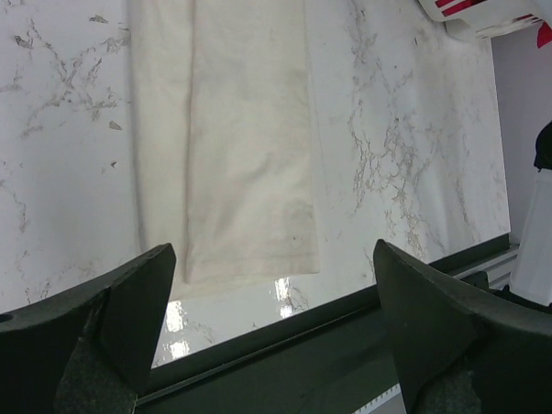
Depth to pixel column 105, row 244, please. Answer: around 11.8 inches
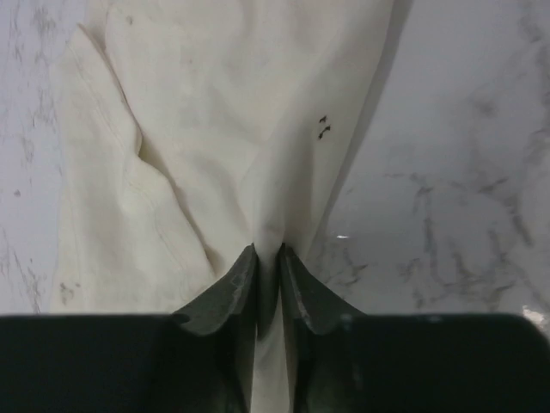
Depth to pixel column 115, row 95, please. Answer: around 7.7 inches
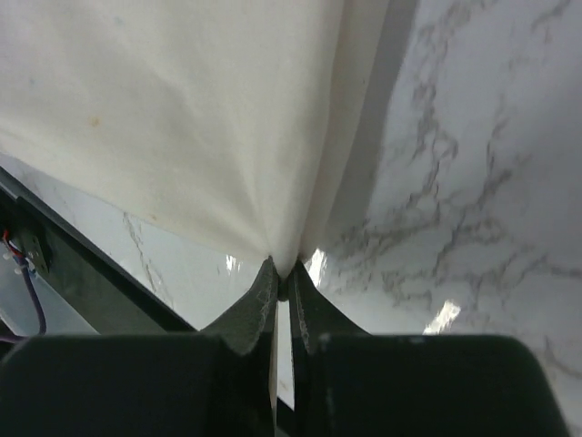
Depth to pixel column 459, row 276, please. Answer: around 4.8 inches
